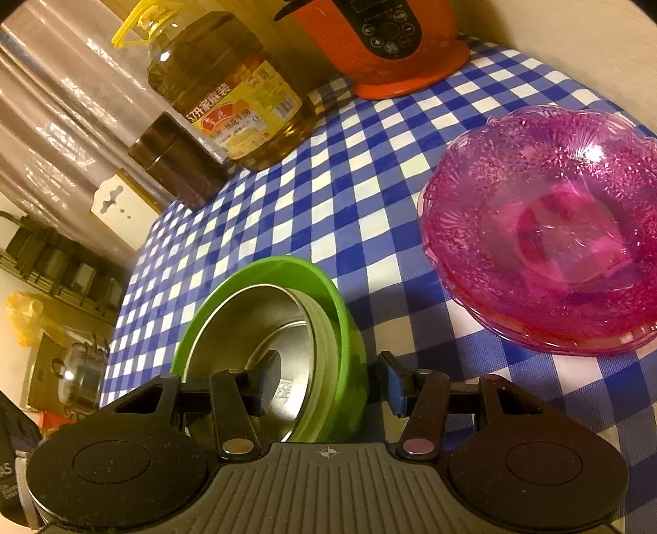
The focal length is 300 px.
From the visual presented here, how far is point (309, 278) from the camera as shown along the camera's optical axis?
0.155 metres

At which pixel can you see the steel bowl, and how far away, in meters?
(255, 328), 0.187 meters

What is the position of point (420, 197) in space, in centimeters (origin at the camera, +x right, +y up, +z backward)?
(8.2, 7.7, -25.6)

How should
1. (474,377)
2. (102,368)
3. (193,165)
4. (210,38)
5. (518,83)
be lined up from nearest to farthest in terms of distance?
(474,377), (518,83), (210,38), (193,165), (102,368)

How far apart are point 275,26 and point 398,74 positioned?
283 millimetres

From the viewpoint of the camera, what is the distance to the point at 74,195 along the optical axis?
1403 mm

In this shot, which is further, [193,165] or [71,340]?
[71,340]

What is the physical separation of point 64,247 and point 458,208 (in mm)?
2578

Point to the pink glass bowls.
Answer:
[546, 229]

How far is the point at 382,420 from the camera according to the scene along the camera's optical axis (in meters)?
0.179

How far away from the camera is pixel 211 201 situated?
54.8 centimetres

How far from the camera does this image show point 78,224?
1.595 metres

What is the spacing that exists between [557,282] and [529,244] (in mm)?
34

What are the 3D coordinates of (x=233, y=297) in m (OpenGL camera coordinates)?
(-0.054, -0.007, -0.172)

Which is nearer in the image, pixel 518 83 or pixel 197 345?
pixel 197 345

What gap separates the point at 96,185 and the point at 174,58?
5.397ft

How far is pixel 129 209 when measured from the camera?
4.210 ft

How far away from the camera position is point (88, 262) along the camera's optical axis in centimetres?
183.9

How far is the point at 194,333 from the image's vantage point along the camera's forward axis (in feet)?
0.609
